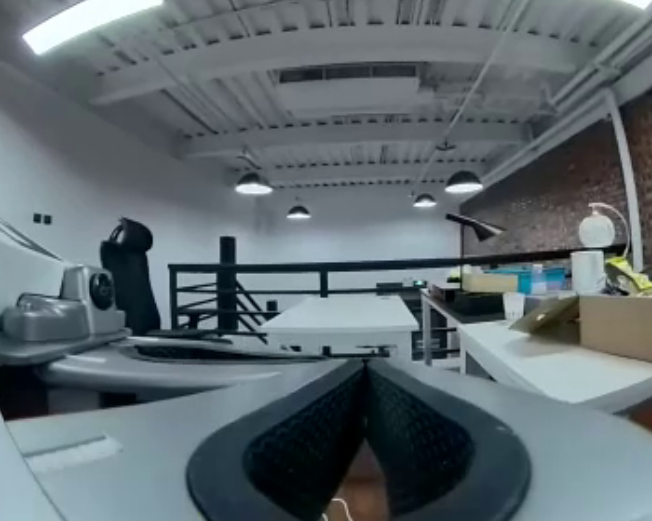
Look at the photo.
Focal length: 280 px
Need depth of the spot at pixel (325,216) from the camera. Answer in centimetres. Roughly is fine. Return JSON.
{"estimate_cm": 515}
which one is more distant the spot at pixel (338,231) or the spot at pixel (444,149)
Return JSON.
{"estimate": "spot at pixel (338,231)"}
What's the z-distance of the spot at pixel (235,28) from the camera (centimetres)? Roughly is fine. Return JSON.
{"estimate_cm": 189}
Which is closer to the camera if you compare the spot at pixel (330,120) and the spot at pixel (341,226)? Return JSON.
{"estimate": "spot at pixel (330,120)"}
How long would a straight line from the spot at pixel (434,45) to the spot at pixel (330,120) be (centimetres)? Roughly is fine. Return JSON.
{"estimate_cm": 206}
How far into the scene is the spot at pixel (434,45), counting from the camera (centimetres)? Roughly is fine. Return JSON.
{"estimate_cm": 177}
